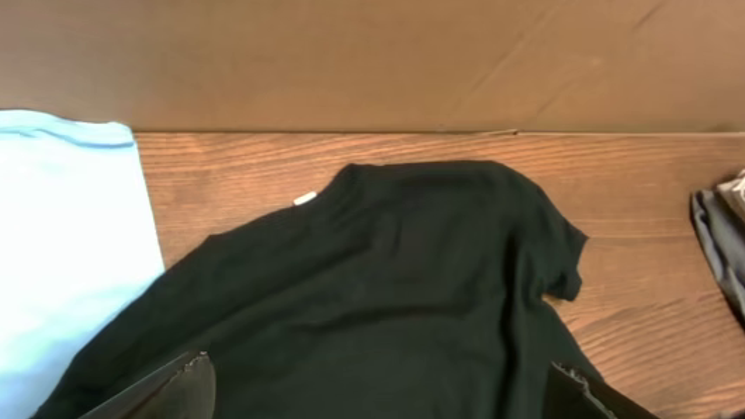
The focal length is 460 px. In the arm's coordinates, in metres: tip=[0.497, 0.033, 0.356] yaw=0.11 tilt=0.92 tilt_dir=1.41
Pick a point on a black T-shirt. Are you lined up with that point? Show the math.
Black T-shirt: pixel (371, 321)
Where the gripper would land, going straight down: (242, 405)
Gap right in the picture ≈ 0.119 m
Gap up in the picture ≈ 0.083 m
Picture right, in the arm's axes = (cos(yaw), sin(yaw)) = (cos(0.11), sin(0.11)) = (0.994, 0.110)
Picture up, in the arm's axes = (-sin(yaw), cos(yaw)) = (-0.110, 0.994)
Move = gap right × picture right + gap up × picture up = 0.119 × (0.994, 0.110) + 0.083 × (-0.110, 0.994) = (0.109, 0.096) m
Goal = tip + move = (0.497, 0.033) + (0.109, 0.096) = (0.606, 0.129) m
Length of the move = √(0.109² + 0.096²) = 0.145 m
Lined up (within 0.02 m)? 0.145 ≥ 0.02, so no
